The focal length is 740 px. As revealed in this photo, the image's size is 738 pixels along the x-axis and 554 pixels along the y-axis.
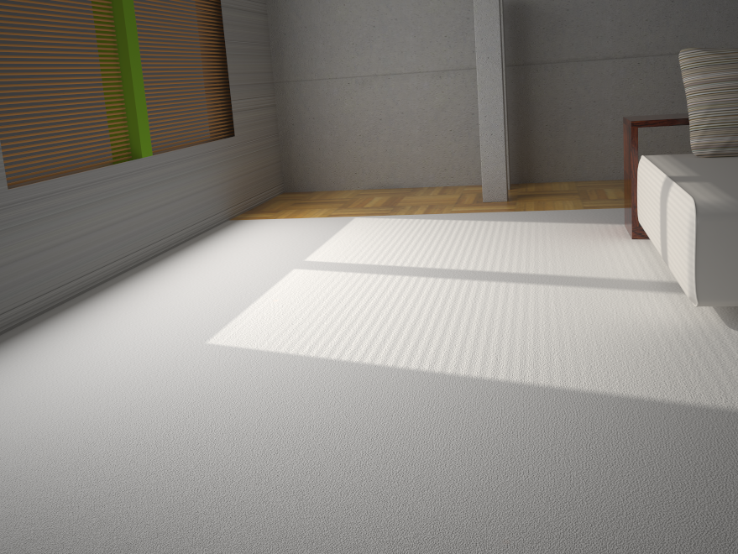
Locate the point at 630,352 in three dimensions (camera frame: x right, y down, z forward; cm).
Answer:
(97, 28, 279)

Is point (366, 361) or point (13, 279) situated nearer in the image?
point (366, 361)

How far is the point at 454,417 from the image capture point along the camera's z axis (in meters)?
2.40

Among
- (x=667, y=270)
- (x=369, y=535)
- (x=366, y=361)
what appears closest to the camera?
(x=369, y=535)

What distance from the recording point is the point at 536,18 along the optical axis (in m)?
6.44

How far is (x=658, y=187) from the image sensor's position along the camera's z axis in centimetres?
357

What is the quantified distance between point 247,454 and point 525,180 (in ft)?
16.9

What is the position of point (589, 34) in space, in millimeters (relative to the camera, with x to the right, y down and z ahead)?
(1961, -2145, 6382)

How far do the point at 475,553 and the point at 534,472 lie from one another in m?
0.38

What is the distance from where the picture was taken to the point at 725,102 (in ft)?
12.9

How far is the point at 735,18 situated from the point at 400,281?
427cm

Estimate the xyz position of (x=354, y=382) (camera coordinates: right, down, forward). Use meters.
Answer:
(-0.05, 0.38, 2.73)

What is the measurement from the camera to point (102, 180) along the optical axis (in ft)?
14.3

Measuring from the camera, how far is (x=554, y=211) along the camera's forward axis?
215 inches

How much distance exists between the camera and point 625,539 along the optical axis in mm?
1746

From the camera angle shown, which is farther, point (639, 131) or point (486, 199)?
point (639, 131)

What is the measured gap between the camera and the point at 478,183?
22.9ft

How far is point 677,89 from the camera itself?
20.8ft

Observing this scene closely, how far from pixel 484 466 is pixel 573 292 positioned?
1650 mm

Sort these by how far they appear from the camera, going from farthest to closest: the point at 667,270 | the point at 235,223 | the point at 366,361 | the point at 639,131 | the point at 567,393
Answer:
the point at 639,131 > the point at 235,223 > the point at 667,270 > the point at 366,361 > the point at 567,393

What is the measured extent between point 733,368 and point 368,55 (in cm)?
506

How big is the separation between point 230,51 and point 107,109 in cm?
187

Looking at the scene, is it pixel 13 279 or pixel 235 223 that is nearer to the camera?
pixel 13 279
